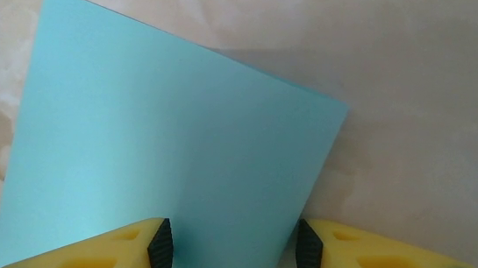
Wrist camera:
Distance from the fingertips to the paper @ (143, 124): 4.1 cm.
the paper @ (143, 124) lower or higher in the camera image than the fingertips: Higher.
